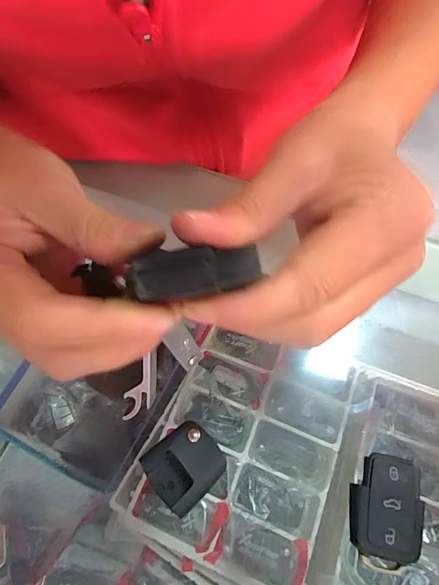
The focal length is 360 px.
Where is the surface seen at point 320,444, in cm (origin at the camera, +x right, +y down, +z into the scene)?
(10.3, 15.6, 36.9)

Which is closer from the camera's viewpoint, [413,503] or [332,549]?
[413,503]

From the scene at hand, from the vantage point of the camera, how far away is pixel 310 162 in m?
0.121

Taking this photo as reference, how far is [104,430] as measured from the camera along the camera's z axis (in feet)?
1.491

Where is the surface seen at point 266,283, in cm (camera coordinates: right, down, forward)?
(1.4, -0.3, 10.6)

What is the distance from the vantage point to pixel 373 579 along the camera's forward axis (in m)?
0.303

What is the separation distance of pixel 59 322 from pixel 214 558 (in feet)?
1.054

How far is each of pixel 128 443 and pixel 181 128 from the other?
1.230ft

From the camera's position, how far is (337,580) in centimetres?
30.1

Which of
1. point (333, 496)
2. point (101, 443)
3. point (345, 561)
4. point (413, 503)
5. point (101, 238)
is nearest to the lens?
point (101, 238)

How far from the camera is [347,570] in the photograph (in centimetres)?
30.6

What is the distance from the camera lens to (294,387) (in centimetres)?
39.0

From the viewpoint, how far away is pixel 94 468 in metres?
0.429

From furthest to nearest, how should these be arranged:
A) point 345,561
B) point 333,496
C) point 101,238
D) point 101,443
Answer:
point 101,443, point 333,496, point 345,561, point 101,238

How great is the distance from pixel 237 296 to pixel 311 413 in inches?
12.34

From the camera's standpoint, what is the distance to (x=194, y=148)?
0.862ft

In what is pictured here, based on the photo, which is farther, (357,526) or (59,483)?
(59,483)

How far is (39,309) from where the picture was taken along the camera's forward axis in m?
0.105

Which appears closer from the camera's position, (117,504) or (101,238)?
(101,238)

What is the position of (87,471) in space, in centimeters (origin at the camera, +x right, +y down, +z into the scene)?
(-15.6, 21.2, 42.5)

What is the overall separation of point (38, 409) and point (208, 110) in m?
0.407

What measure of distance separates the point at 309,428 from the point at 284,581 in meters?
0.134
